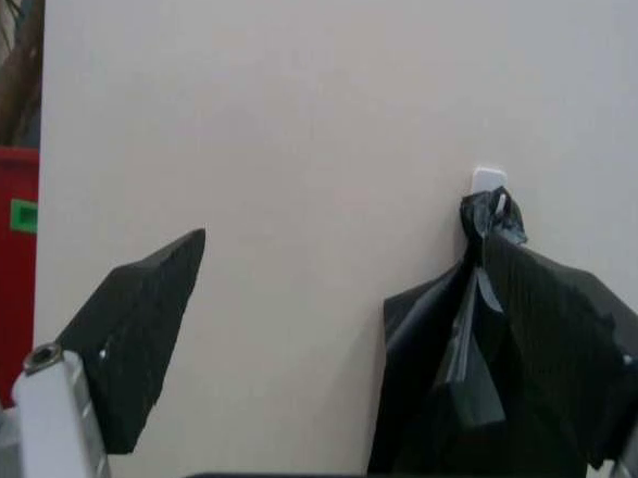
Could you tell me how far apart point 210,463 and point 174,443 really are?
(A) 2.1 inches (B) 4.0 inches
=> A
Tell me how far into the scene point 337,159 sits, measured from the camera.
(A) 18.8 inches (B) 33.2 inches
=> A
What's the distance between point 169,40 and point 337,159?
(A) 9.6 inches (B) 19.8 inches
=> A
Is the separation between point 169,40 and the camera under 8.6 inches?
(A) Yes (B) No
=> B
